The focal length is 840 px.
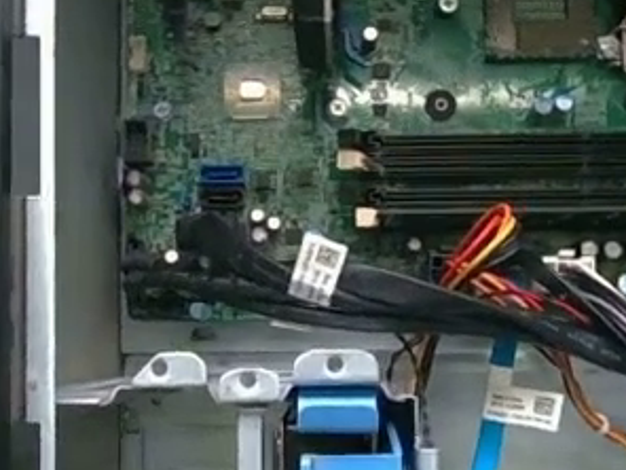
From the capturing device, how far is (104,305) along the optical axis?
0.283 meters

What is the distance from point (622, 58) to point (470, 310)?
135mm

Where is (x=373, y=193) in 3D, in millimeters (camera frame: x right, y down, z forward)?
(21, -14, 301)

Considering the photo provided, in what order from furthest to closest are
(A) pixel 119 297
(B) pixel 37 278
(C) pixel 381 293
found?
(A) pixel 119 297, (C) pixel 381 293, (B) pixel 37 278

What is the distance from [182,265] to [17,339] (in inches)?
5.67

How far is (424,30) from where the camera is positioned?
0.325m

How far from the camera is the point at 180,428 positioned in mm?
319

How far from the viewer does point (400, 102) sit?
12.63 inches

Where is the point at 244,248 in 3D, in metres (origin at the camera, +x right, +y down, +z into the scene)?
(-0.020, 0.004, 0.251)

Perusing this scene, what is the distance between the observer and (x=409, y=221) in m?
0.298

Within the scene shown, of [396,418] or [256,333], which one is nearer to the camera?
[396,418]

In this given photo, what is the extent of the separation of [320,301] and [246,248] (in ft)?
0.091

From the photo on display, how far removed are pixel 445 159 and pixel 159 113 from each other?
0.352 feet

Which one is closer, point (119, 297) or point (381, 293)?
point (381, 293)

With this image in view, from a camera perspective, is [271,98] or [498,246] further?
[271,98]

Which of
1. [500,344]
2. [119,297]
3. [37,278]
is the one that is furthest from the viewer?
[119,297]

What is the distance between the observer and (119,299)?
316 mm

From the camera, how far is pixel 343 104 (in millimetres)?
318

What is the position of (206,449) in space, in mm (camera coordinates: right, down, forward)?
(-41, 83, 318)

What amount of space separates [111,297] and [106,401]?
5.03 inches

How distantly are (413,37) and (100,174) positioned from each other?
128mm

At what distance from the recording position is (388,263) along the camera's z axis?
12.34 inches

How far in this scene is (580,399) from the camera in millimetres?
294
